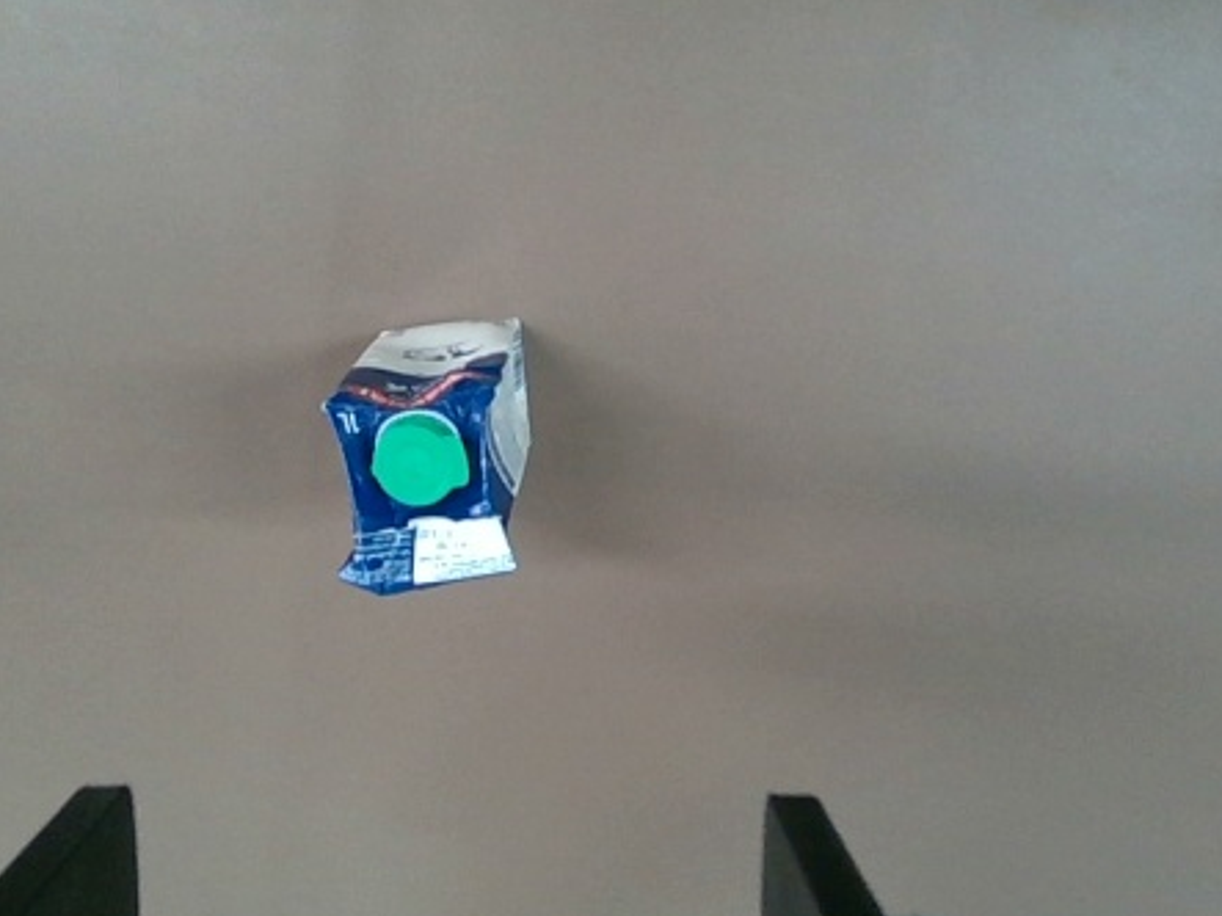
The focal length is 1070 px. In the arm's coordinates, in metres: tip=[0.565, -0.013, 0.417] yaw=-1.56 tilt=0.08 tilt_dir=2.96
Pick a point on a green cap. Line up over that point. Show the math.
Green cap: at (423, 462)
Spot straight below the gripper: (509, 431)
Offset right in the image ≈ -0.029 m
Offset up in the image ≈ 0.005 m (measured parallel to the ground, though from here the point appears below the landing spot)
Image right, in the arm's axes = (cos(yaw), sin(yaw)) = (cos(-1.56), sin(-1.56)) = (0.011, -1.000)
Image up, in the arm's axes = (-sin(yaw), cos(yaw)) = (1.000, 0.011)
Move = offset right * image right + offset up * image up = -0.029 * (0.011, -1.000) + 0.005 * (1.000, 0.011) = (0.005, 0.029) m
Target = tip + move = (0.565, -0.013) + (0.005, 0.029) = (0.570, 0.016) m
Length of the move = sqrt(0.005^2 + 0.029^2) = 0.029 m
Lined up before moving (within 0.02 m)? 0.029 >= 0.02, so no
